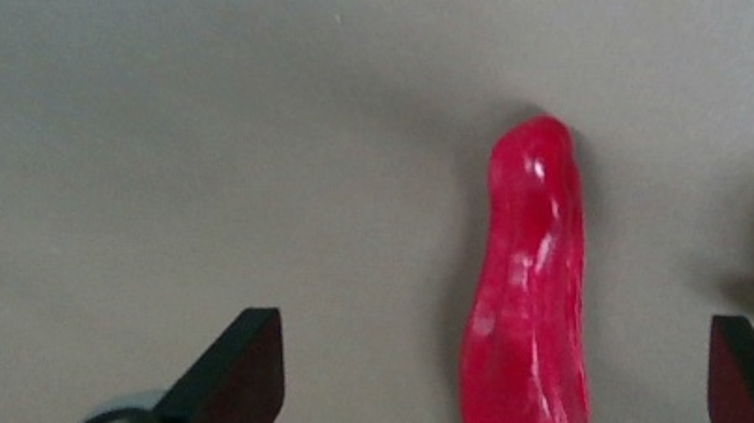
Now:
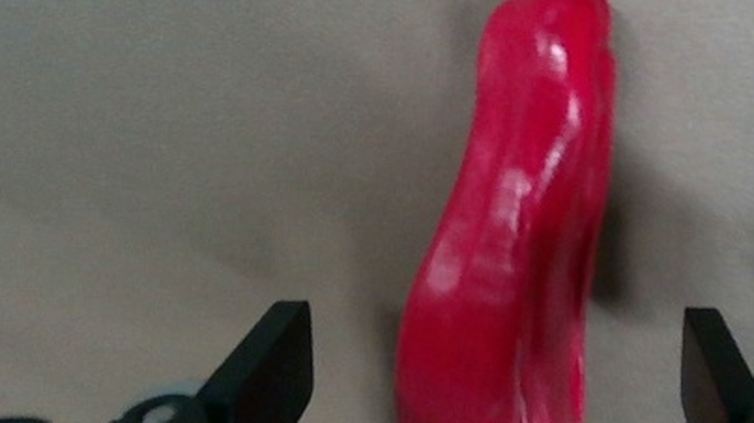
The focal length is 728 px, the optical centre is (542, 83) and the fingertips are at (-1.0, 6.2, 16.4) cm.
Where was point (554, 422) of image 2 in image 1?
[568, 411]
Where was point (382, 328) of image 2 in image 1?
[441, 362]
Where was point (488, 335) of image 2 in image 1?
[517, 359]
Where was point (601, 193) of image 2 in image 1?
[579, 255]
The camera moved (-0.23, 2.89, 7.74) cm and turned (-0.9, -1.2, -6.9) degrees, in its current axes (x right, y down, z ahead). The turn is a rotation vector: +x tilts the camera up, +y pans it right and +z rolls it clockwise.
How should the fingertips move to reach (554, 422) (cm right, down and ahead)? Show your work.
In image 1: (568, 411)
Lens distortion: small
Corrected for the turn = (568, 411) rotated by (0.9, 1.2, 6.9) degrees = (544, 399)
Shift in y = 399 − 422 = -23 px
Pixels from centre = 399 − 83 = 316 px
Depth = (focal length × move down − pixels from centre × move ahead) ÷ shift = (728 × 2.89 − 316 × 7.74) ÷ (-23) = (2103.92 − 2445.84) ÷ (-23) = -341.92 ÷ (-23) = 14.9 cm
Right of the camera = (x − centre x) × depth ÷ focal length = (554 − 542) × 14.9 ÷ 728 = 0.2 cm
Down from the camera = (y − centre y) × depth ÷ focal length = (422 − 83) × 14.9 ÷ 728 = 6.9 cm
Offset = (right, down, depth) − fingertips = (0.2, 6.9, 14.9) − (-1.0, 6.2, 16.4) = (1.2, 0.7, -1.5) cm
Between the fingers? yes
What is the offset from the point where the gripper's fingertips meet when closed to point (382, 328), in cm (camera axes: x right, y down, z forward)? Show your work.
In image 1: (441, 362)
Lens distortion: small
Corrected for the turn = (441, 362) rotated by (0.9, 1.2, 6.9) degrees = (425, 335)
Shift in x = 425 − 382 = 43 px
Pixels from centre = 425 − 542 = -117 px
Depth = (focal length × move right − pixels from centre × move ahead) ÷ shift = (728 × (-0.23) − (-117) × 7.74) ÷ 43 = (-167.44 − (-905.58)) ÷ 43 = 738.14 ÷ 43 = 17.2 cm
Right of the camera = (x − centre x) × depth ÷ focal length = (382 − 542) × 17.2 ÷ 728 = -3.8 cm
Down from the camera = (y − centre y) × depth ÷ focal length = (328 − 83) × 17.2 ÷ 728 = 5.8 cm
Offset = (right, down, depth) − fingertips = (-3.8, 5.8, 17.2) − (-1.0, 6.2, 16.4) = (-2.8, -0.4, 0.8) cm
Between the fingers? maybe
